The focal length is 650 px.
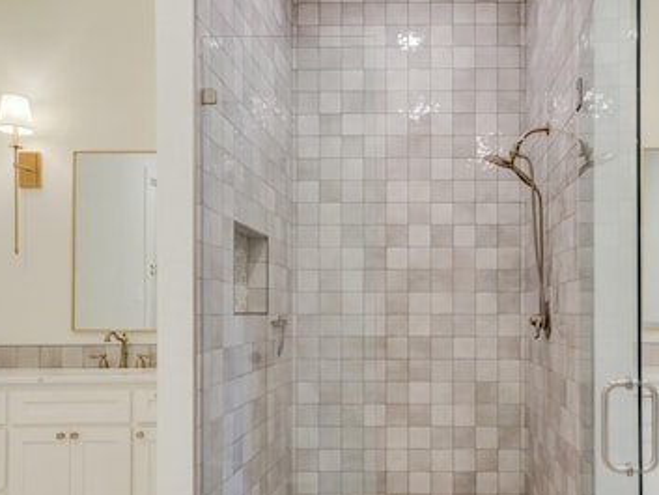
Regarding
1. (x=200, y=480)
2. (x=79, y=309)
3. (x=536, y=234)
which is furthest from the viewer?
(x=79, y=309)

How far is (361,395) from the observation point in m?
2.30

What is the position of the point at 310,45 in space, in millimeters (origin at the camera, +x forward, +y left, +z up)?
(2469, 55, 720)

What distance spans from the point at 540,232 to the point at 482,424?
3.27 ft

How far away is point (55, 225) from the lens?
3.81 metres

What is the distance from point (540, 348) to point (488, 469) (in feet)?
2.48

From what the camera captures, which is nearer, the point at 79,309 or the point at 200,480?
the point at 200,480

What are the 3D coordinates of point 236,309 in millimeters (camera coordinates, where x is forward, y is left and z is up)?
(2368, 320, -222)

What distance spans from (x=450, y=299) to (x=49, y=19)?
8.80 feet

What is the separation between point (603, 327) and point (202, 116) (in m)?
1.46

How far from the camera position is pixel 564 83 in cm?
237

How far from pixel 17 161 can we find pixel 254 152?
194 cm

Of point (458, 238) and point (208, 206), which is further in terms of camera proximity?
point (458, 238)

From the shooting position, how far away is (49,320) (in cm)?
376

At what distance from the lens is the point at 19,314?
379cm

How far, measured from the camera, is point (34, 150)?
12.6 ft

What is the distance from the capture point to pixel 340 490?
2.24 m

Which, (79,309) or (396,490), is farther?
(79,309)

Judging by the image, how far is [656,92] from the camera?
11.4 ft

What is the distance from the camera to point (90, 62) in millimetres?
3872

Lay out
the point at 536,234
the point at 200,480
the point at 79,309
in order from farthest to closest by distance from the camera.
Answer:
the point at 79,309
the point at 536,234
the point at 200,480

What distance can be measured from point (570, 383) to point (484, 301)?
95 centimetres

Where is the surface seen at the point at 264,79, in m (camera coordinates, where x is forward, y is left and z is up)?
(2.48, 0.22, 0.60)
